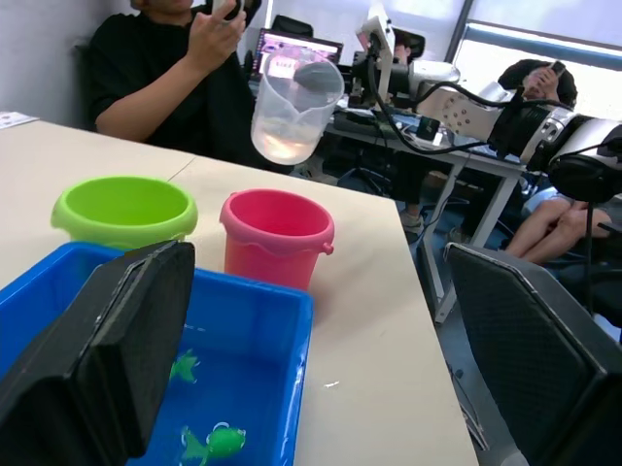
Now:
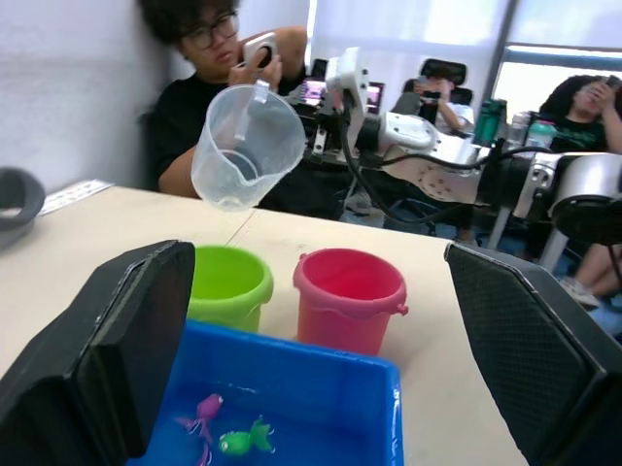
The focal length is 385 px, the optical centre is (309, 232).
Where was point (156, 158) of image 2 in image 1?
[94, 96]
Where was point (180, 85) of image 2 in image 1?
[123, 21]
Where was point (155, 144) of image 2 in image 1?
[91, 80]
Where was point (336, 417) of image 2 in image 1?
[252, 347]
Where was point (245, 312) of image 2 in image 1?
hidden
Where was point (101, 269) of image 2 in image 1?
on the gripper
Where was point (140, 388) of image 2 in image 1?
on the gripper
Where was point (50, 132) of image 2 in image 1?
out of view
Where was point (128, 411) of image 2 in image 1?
on the gripper
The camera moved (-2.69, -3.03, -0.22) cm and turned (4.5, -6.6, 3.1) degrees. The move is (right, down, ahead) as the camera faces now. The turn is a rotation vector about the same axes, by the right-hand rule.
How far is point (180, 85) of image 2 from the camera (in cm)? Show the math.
In image 1: (123, 21)
Lens distortion: small
With the camera's turn undone = (123, 21) rotated by (-4.5, 6.6, -3.1) degrees = (171, 76)
Disparity in x = 171 - 180 = -9 px, too small to triangulate
Depth by eye ~ 91.0 cm
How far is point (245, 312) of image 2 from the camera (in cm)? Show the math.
In image 1: hidden, so can't triangulate
Depth by eye ~ 33.8 cm
